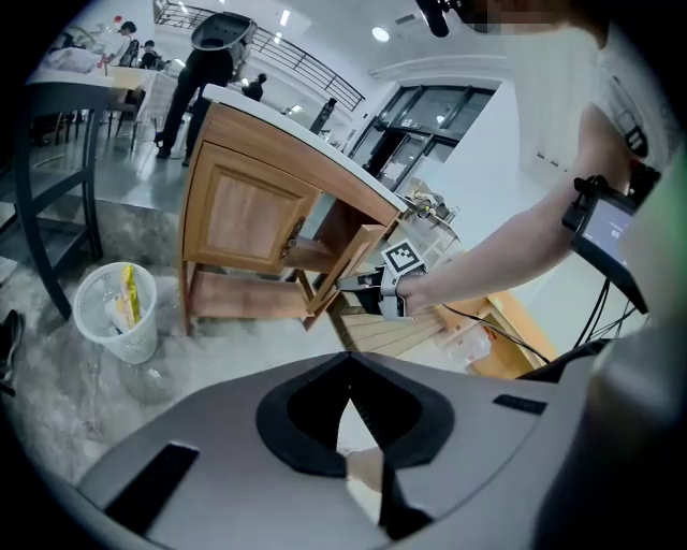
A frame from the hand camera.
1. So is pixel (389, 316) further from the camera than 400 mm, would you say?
No.
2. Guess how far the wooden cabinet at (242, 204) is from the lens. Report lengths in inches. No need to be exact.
12 in.
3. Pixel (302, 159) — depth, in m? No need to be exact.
0.30 m.
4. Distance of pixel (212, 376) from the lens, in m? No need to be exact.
0.44 m.
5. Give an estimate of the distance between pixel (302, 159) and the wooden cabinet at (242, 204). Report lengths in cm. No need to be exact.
17 cm.
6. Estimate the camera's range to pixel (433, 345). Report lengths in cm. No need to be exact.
152 cm.
